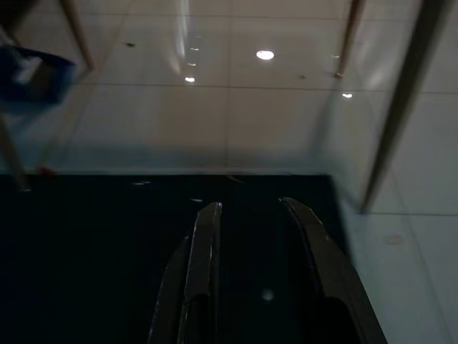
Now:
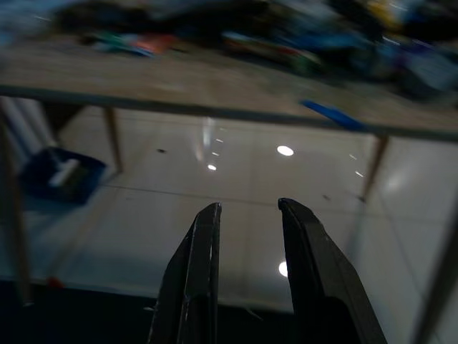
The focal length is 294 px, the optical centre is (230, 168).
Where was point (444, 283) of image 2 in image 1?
[401, 113]
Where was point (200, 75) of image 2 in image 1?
out of view
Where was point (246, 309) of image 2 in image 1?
[229, 176]
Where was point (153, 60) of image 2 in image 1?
out of view
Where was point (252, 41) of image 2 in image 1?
out of view
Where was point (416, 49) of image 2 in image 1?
out of view
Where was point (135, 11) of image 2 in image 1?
out of view
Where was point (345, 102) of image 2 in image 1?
out of view
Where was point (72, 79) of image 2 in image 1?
out of view
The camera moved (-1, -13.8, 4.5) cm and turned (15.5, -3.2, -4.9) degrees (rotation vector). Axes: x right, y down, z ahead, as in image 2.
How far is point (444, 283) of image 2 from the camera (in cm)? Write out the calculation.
Same point in image 1: (401, 113)
Lens distortion: small
Without the rotation = (401, 113) rotated by (-15.5, 3.2, 4.9) degrees = (423, 209)
Parallax in y = 209 - 283 = -74 px
Pixels from centre = 209 - 168 = 41 px
Depth = (focal length · move down - pixels from centre · move ahead) / parallax = (294 · (-13.8) - 41 · 4.5) / (-74) = (-4057.2 - 184.5) / (-74) = -4241.7 / (-74) = 57.3 cm
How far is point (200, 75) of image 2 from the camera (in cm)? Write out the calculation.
Same point in image 1: out of view, so can't triangulate
Depth ≈ 41.5 cm
